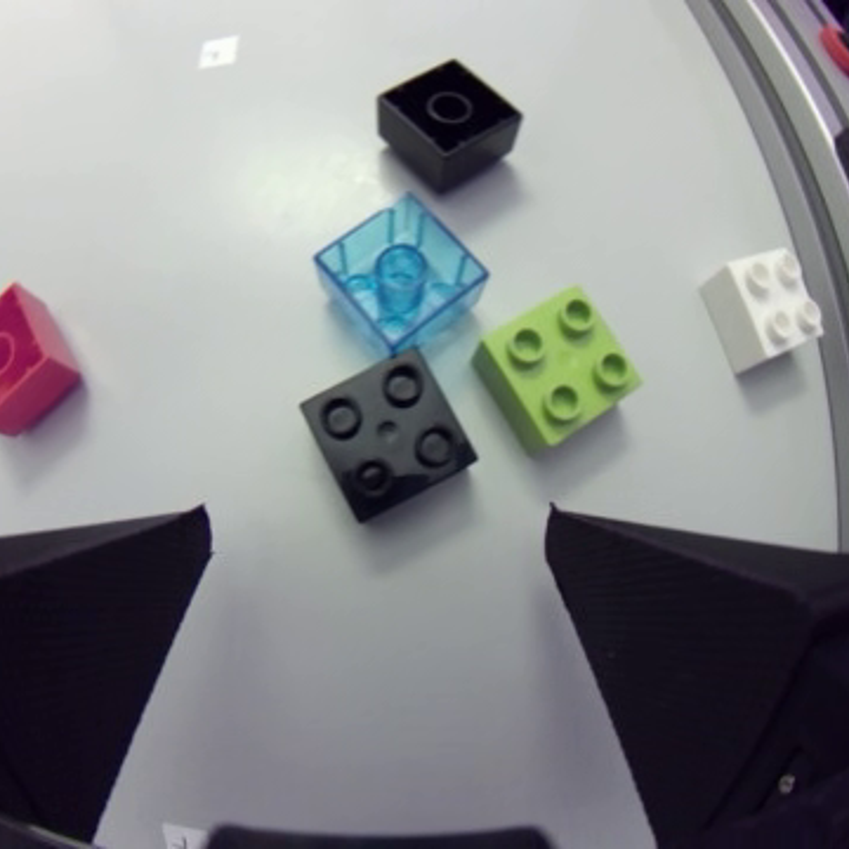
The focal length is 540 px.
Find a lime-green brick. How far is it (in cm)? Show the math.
Position in the image: (553, 366)
Opposite edges: (520, 316), (587, 421)
Apparent size = sqrt((587 - 520)^2 + (421 - 316)^2) = 125 px
Physical size ≈ 3.0 cm
Distance = focal length * physical size / apparent size = 540 * 3.0 / 125 = 13.0 cm
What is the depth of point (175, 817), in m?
0.113
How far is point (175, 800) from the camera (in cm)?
11.5
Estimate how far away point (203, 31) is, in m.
0.183
